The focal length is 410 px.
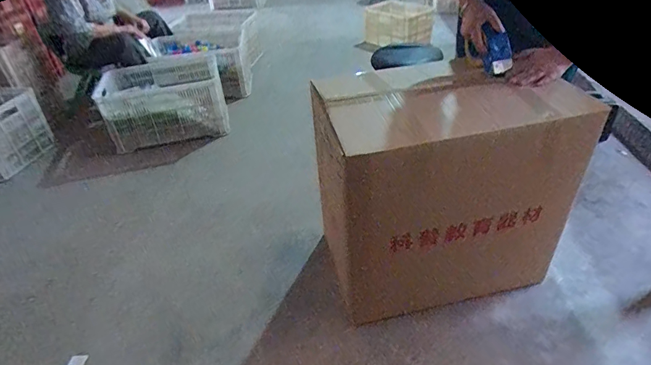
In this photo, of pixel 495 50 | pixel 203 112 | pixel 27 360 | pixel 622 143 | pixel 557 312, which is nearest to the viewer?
pixel 495 50

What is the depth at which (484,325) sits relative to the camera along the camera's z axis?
118.8 cm

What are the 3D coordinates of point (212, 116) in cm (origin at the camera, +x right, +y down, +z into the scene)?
(-65.7, -38.3, 238.5)

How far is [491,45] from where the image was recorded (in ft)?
3.626

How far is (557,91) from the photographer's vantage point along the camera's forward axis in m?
1.079

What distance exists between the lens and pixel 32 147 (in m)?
2.065

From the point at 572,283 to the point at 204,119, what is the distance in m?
1.964

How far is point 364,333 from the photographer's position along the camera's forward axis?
1.209 metres

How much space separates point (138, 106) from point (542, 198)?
7.141 feet

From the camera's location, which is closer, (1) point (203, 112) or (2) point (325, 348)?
(2) point (325, 348)

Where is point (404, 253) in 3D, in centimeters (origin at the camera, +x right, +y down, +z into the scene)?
(21.5, 19.1, 110.7)

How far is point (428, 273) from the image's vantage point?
113.3 cm

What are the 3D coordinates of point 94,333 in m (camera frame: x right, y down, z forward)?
(-0.820, 0.537, 1.455)

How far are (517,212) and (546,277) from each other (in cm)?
38.3

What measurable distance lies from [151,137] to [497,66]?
180.0 centimetres

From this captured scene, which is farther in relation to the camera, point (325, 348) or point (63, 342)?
point (63, 342)

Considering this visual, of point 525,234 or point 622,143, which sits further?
point 622,143

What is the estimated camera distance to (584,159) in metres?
1.012

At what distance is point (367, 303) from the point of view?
3.946 ft

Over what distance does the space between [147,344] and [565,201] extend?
129.6cm

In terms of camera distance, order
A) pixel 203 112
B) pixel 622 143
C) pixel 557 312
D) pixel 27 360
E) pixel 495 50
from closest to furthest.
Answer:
pixel 495 50
pixel 557 312
pixel 27 360
pixel 622 143
pixel 203 112

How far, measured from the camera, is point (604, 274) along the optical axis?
1292 millimetres

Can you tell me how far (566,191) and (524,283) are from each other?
13.52 inches
